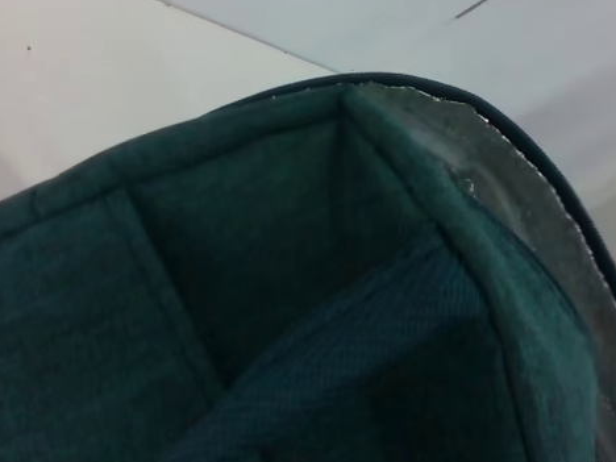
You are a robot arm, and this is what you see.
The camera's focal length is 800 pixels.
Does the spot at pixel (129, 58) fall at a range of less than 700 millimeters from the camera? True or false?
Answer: True.
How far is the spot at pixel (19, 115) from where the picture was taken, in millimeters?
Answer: I'd say 356 millimeters.
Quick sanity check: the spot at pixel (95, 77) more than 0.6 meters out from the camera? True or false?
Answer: False.
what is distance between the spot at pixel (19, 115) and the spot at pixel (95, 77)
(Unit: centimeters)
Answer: They're about 6.4 centimeters apart.
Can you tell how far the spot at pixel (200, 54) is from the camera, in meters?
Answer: 0.506 meters.
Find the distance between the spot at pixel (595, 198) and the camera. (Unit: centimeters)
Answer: Close to 140.4 centimeters.
